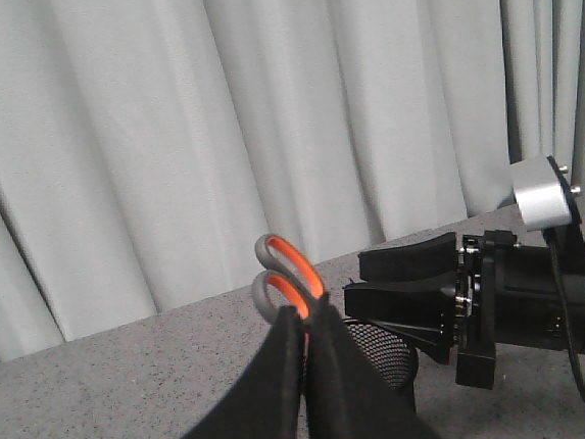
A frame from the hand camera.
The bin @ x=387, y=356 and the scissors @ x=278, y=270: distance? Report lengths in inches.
9.1
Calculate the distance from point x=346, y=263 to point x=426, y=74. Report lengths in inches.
10.2
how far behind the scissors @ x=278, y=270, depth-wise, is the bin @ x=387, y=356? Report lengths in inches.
7.9
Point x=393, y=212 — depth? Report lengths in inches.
27.0
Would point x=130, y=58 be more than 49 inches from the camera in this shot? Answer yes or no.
no
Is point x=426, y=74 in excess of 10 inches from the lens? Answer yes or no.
yes
